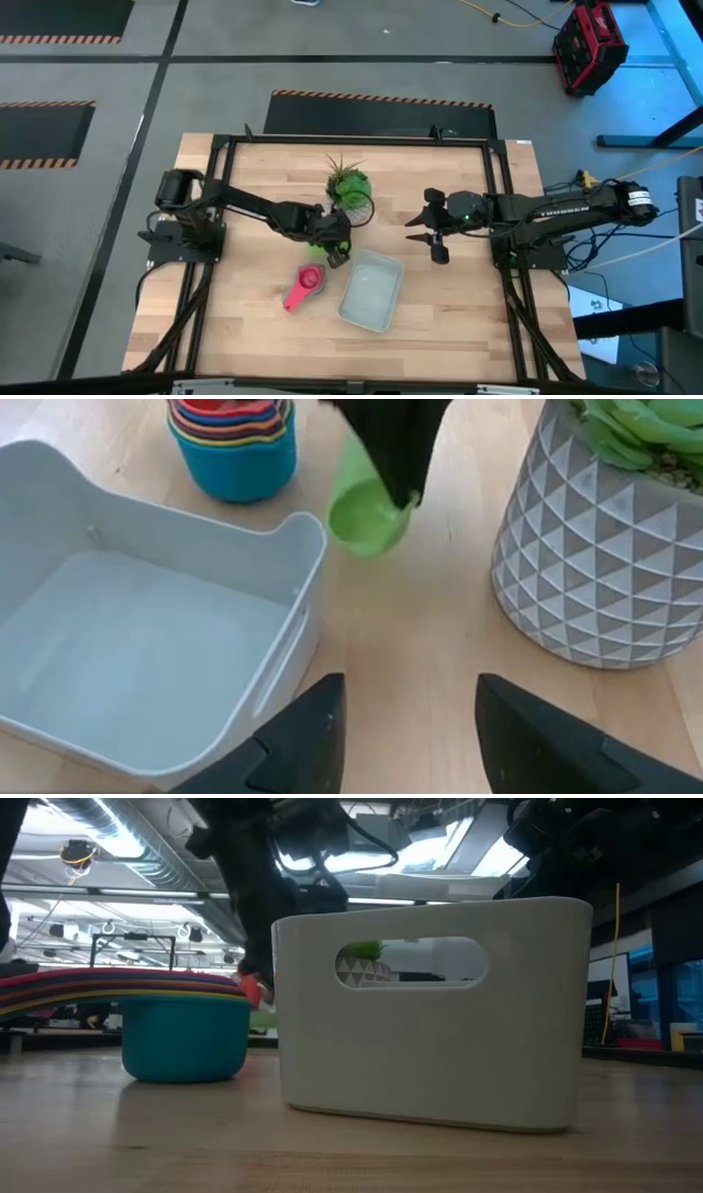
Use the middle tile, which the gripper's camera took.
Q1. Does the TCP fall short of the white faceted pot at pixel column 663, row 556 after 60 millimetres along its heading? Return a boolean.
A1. true

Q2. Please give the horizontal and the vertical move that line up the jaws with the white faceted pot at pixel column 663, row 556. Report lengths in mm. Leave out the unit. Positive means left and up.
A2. (-111, +11)

